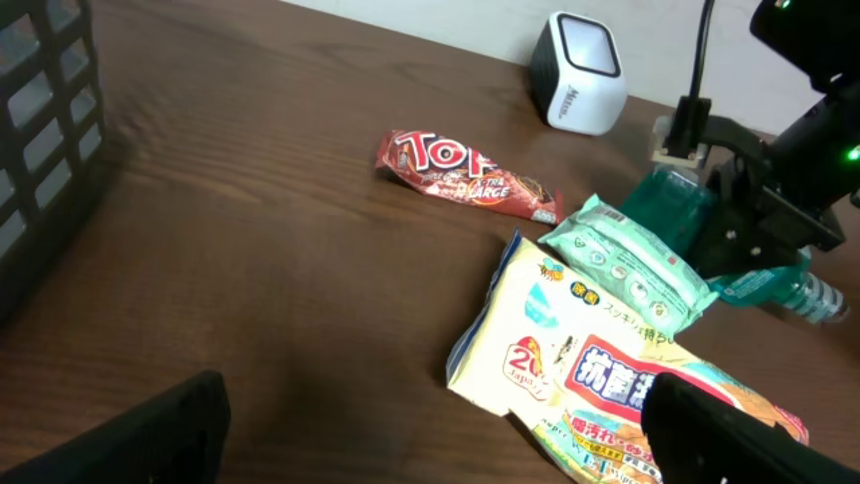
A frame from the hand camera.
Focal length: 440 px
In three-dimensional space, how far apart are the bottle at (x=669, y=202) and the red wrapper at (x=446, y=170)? approximately 6.8 inches
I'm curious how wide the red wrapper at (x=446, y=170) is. approximately 1.5 inches
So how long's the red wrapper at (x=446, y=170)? approximately 6.2 inches
